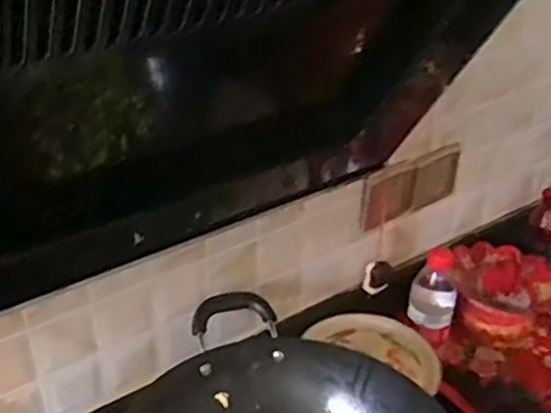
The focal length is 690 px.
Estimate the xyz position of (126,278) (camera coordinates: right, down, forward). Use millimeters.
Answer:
(-172, 83, 779)

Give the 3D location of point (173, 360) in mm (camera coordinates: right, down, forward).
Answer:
(-129, 194, 859)

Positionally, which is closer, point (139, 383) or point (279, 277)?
point (139, 383)

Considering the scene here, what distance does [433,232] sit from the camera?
3.679 feet

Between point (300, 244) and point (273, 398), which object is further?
point (300, 244)

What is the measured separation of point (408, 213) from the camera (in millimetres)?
1049

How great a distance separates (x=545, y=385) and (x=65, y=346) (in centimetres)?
73.9

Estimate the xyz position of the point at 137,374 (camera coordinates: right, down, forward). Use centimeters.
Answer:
(-17.2, 20.9, 84.0)

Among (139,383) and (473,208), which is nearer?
(139,383)

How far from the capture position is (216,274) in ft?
2.797

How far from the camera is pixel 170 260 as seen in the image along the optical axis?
0.805 m

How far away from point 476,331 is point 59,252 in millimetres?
644

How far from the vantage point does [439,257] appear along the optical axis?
1.023m

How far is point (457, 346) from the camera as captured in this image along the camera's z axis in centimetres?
108.0

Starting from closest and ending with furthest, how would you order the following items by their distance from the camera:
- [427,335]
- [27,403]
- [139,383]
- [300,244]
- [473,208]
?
[27,403] < [139,383] < [300,244] < [427,335] < [473,208]

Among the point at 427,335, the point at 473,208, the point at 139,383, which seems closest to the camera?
the point at 139,383

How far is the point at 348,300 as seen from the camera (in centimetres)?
102.7

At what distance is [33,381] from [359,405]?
369mm

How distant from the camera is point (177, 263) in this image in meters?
0.811

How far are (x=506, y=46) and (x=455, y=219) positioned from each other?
285 millimetres

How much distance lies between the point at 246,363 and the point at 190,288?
0.370ft

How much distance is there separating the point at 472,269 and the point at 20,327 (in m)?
0.718

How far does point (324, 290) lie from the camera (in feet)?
3.288
